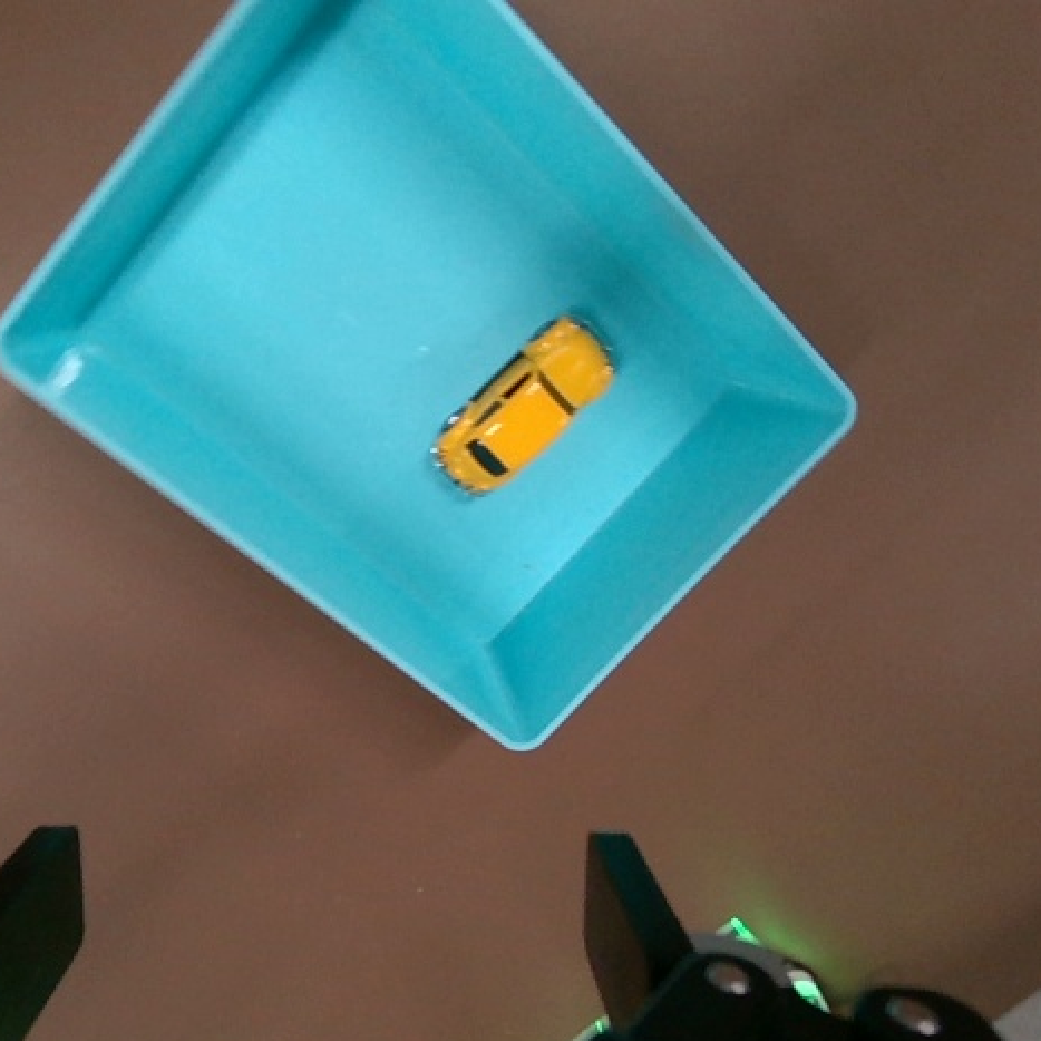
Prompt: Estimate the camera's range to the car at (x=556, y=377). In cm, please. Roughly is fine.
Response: Roughly 46 cm.

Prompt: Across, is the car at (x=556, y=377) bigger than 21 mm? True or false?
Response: True.

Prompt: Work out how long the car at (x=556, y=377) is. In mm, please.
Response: Roughly 109 mm.

